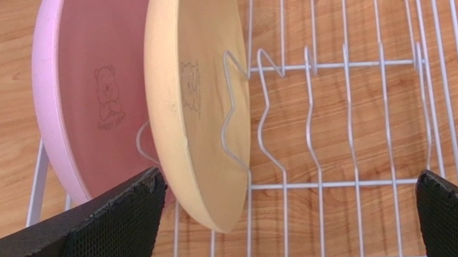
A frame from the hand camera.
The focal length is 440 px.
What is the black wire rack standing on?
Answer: The rack is white; it's on a wooden surface.
Is the pink plate at (x=87, y=97) sitting left or right of the fingertips? Use a full sentence.
Answer: Compared with the jaws, the pink plate at (x=87, y=97) is off to the left.
How far ahead along the tool axis is the pink plate at (x=87, y=97) from the TCP? A rough figure will do. Use a full sentence.
Answer: In the gripper's forward direction, the gap from the tips to the pink plate at (x=87, y=97) measures 11cm.
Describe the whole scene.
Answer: A white wire rack sits on a wood-grain surface, with a pink plate and a pale yellow plate standing upright in its left part. Each plate has a small line drawing on its face, and the rest of the rack in view is empty. Dark gripper fingers show at the lower left and right edges.
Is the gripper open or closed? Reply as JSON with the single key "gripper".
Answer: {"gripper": "open"}
